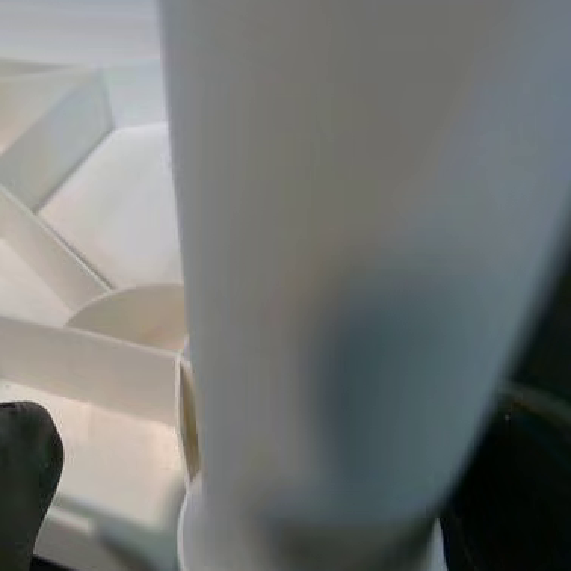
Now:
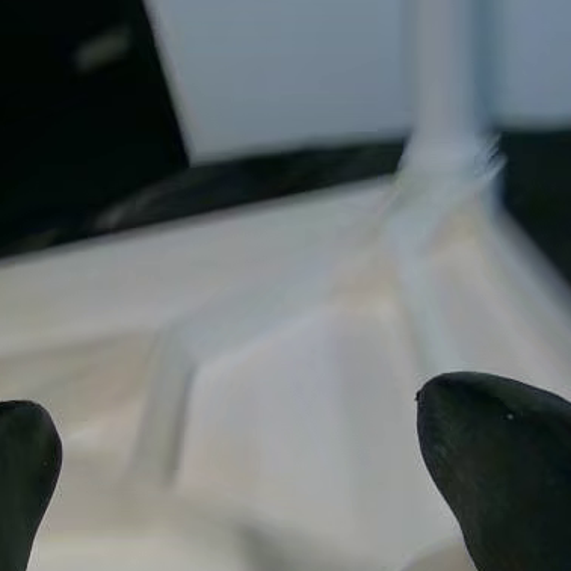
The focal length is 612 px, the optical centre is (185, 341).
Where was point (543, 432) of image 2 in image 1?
on the gripper
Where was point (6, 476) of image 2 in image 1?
on the gripper
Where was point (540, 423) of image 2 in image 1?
on the gripper
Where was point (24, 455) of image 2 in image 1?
on the gripper
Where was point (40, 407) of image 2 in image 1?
on the gripper
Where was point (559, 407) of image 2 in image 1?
on the gripper
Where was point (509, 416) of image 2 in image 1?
on the gripper
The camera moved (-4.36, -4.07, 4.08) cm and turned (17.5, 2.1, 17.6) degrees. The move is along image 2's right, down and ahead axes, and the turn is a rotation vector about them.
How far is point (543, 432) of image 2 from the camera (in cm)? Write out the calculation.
Same point in image 1: it moves with the camera, so can't triangulate
Depth ≈ 7.3 cm
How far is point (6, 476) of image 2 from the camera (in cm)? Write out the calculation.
Same point in image 1: it moves with the camera, so can't triangulate
Depth ≈ 8.2 cm
